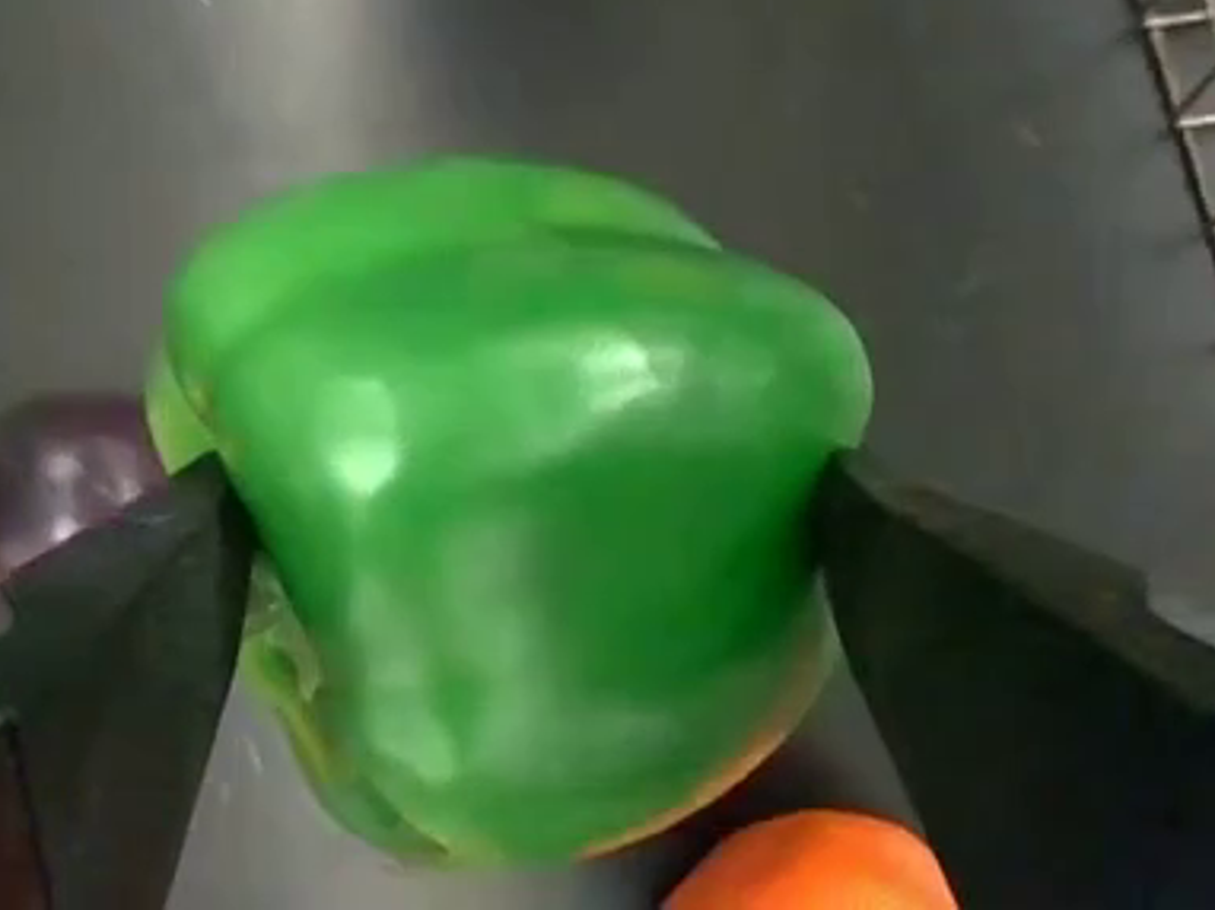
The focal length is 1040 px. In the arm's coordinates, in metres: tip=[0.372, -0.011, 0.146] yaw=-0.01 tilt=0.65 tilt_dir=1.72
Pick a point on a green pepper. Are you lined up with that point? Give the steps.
Green pepper: at (520, 399)
Spot straight below the gripper: (563, 509)
Error right in the picture ≈ -0.002 m
Error up in the picture ≈ 0.007 m
Picture right, in the arm's axes = (cos(yaw), sin(yaw)) = (cos(-0.01), sin(-0.01)) = (1.000, -0.010)
Picture up, in the arm's axes = (-sin(yaw), cos(yaw)) = (0.010, 1.000)
Move = error right × picture right + error up × picture up = -0.002 × (1.000, -0.010) + 0.007 × (0.010, 1.000) = (-0.002, 0.007) m
Goal = tip + move = (0.372, -0.011) + (-0.002, 0.007) = (0.370, -0.004) m
Length of the move = √((-0.002)² + 0.007²) = 0.007 m
Lined up (within 0.02 m)? 0.007 < 0.02, so yes
